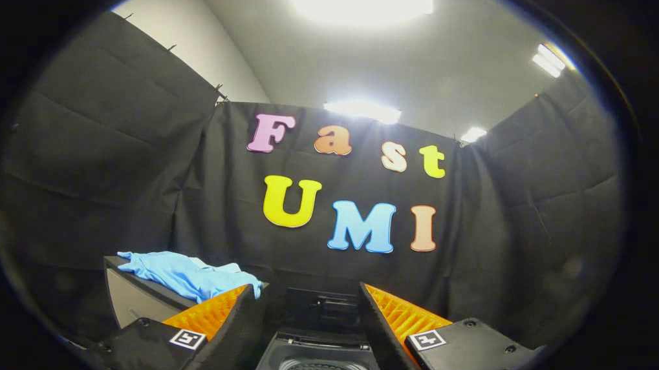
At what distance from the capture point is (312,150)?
4.066 ft

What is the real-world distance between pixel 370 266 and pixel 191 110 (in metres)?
1.426

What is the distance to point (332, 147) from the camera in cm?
125.2

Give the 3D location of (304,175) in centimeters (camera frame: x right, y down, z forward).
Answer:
(-14.2, -6.0, 117.6)

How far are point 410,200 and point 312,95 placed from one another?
1670 mm

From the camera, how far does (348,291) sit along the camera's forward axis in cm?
93.2

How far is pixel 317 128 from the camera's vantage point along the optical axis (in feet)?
4.238

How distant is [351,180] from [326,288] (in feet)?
2.246

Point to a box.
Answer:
(135,296)

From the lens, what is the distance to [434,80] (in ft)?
4.969

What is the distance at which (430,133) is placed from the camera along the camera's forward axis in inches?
53.44

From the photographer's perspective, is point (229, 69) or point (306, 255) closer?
point (306, 255)

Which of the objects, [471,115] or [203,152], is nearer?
[203,152]

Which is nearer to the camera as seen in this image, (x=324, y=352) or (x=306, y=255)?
(x=324, y=352)

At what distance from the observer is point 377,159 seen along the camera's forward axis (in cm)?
122.2

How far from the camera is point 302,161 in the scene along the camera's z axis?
1208 millimetres

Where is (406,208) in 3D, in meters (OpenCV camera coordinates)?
(0.437, 0.144, 1.118)

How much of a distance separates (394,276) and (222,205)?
3.318 ft

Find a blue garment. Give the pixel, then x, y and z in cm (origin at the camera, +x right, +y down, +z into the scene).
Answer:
(187, 273), at (-28.6, 20.2, 31.1)
